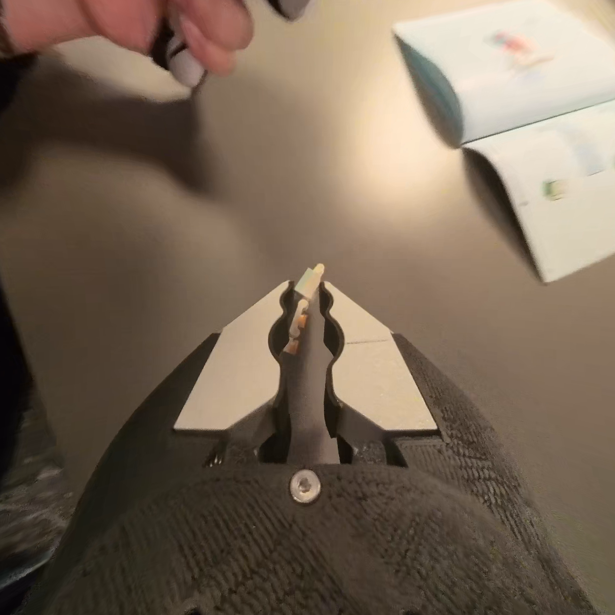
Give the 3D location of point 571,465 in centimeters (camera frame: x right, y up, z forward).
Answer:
(16.1, -9.7, 15.8)

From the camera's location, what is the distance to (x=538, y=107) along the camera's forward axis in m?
0.209

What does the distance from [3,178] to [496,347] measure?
331 millimetres

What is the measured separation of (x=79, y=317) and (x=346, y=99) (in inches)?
9.42

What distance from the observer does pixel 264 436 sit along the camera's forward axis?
7.3cm

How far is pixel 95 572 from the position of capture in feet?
0.132

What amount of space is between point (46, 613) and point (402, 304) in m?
0.173

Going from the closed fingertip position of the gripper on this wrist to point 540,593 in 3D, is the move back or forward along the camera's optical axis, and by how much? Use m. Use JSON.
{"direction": "back", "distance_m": 0.115}

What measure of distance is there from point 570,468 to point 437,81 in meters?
0.286

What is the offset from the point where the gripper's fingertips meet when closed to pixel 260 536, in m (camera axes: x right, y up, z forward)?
(-0.008, -0.052, -0.109)

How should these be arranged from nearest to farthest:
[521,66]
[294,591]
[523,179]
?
[294,591] < [523,179] < [521,66]

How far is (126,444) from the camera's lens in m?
0.061

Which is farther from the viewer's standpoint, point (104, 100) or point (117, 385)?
point (104, 100)

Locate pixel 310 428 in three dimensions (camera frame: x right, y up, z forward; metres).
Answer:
(0.002, -0.070, 0.148)

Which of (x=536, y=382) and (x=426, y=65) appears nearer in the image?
(x=536, y=382)

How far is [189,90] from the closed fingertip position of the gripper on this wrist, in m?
0.172

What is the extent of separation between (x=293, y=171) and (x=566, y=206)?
200mm

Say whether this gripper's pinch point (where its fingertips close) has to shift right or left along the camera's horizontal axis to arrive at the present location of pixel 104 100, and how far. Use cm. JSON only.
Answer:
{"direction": "left", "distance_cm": 14.1}

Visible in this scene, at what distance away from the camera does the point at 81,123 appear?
0.173 meters

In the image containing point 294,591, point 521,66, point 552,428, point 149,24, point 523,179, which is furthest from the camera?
point 521,66

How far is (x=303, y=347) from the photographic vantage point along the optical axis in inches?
6.22

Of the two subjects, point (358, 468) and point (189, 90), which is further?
point (189, 90)

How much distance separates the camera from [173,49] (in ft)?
0.473

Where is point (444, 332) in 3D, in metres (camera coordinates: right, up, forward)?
(0.089, -0.016, 0.169)

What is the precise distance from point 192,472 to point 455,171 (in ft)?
0.796

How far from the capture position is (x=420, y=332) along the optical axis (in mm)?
167

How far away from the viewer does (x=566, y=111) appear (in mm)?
219
